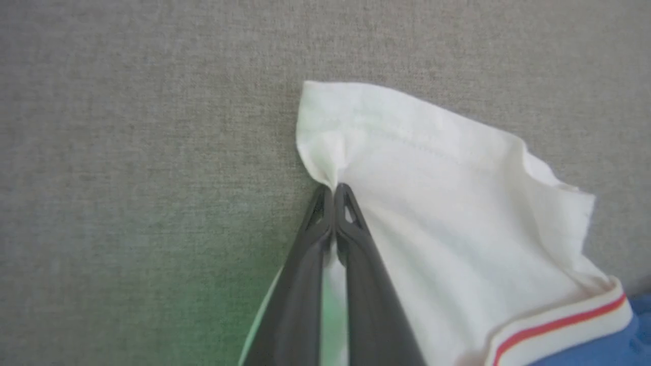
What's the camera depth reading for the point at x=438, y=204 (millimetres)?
101
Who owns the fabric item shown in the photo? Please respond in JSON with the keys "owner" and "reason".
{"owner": null, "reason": "The owner cannot be determined from the photo."}
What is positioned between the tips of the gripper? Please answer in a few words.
A pinched fold of white fabric.
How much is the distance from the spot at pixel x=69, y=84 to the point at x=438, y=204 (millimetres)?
148
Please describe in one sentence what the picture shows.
A dark two-fingered gripper is pinching a piece of white fabric with a red-striped band and a blue section, against a grey-brown woven-looking surface.
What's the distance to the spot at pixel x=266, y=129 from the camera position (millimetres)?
95
